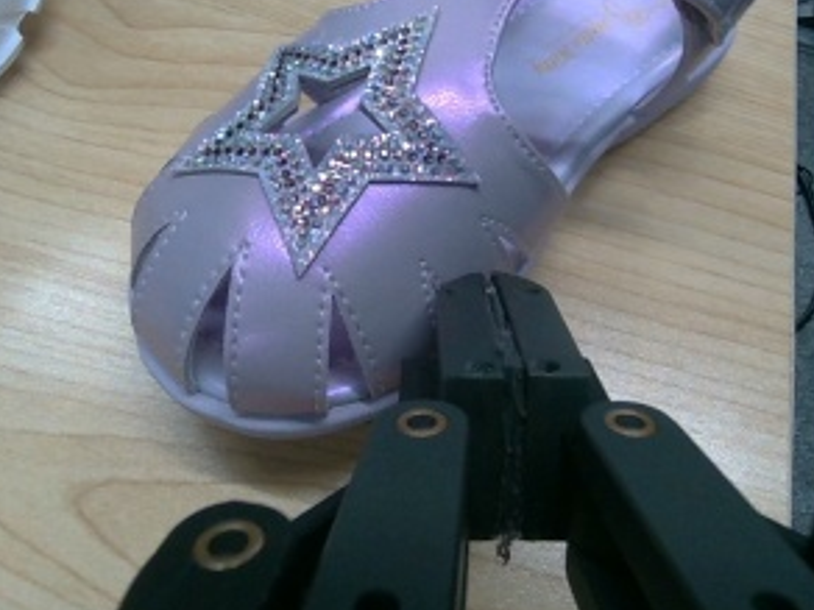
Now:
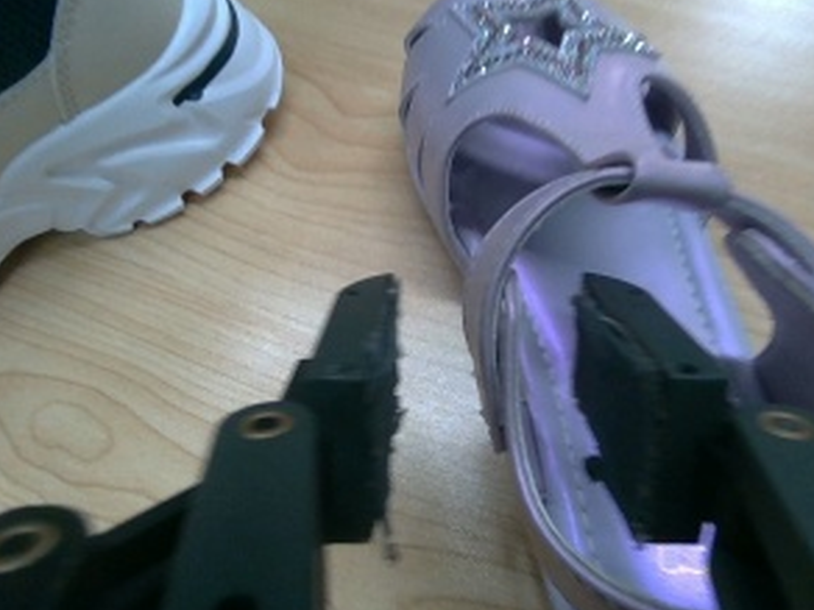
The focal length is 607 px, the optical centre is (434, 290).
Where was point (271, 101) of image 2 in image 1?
[29, 3]
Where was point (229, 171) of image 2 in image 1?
out of view
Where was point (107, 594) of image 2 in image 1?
on the gripper
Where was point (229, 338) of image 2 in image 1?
out of view
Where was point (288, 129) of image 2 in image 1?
[57, 40]
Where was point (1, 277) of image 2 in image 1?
out of view
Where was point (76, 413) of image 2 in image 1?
out of view
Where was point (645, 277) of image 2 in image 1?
hidden
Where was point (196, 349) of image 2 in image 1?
out of view
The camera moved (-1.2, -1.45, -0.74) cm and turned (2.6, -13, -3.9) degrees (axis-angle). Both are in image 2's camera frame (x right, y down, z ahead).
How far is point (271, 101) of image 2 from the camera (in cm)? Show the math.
Match in image 1: (29, 3)
Lens distortion: small
With the camera's turn undone = (29, 3) rotated by (-2.6, 13, 3.9) degrees = (226, 45)
Disparity in y = 45 - 101 = -56 px
Pixels from centre = 45 - 290 = -245 px
Depth = (focal length × move down - pixels from centre × move ahead) / disparity = (607 × (-1.45) - (-245) × (-0.74)) / (-56) = (-880.15 - 181.3) / (-56) = -1061.45 / (-56) = 19.0 cm
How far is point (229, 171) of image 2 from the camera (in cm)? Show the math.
Match in image 1: out of view, so can't triangulate
Depth by eye ≈ 18.9 cm
